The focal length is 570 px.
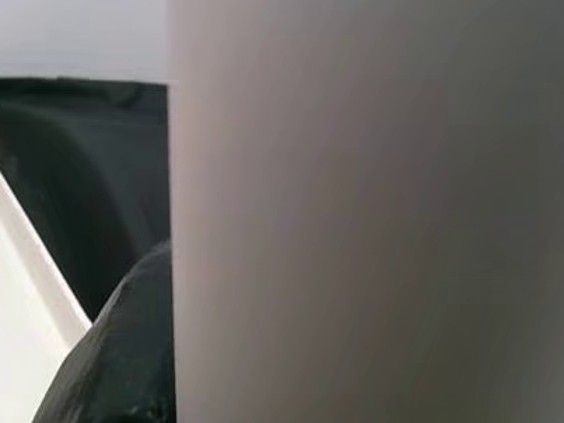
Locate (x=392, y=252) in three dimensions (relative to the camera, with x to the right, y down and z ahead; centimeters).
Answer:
(1.0, 0.4, 5.3)

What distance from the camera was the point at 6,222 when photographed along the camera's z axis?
10.34 inches

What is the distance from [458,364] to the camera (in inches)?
2.33

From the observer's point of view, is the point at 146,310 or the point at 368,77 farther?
the point at 146,310

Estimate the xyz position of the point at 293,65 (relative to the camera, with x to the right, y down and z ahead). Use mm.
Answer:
(1, -13, 50)

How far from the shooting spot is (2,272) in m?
0.234

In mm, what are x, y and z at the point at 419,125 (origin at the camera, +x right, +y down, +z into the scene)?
(12, -7, 49)

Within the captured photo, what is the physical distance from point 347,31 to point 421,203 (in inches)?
0.65

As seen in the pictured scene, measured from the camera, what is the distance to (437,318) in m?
0.056

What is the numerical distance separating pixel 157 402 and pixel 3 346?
0.163 meters

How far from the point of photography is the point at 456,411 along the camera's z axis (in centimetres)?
6.2

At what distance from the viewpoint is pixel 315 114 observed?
0.051 m

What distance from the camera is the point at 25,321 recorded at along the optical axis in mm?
211

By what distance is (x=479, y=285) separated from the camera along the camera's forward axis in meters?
0.055

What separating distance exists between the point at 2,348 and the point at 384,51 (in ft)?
0.639

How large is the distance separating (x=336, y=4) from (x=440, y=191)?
0.060 feet

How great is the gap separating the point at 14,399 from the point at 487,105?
0.179 metres

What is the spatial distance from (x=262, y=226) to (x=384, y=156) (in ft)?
0.047

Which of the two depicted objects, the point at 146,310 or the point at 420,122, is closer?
the point at 420,122

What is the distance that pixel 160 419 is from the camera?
61 millimetres
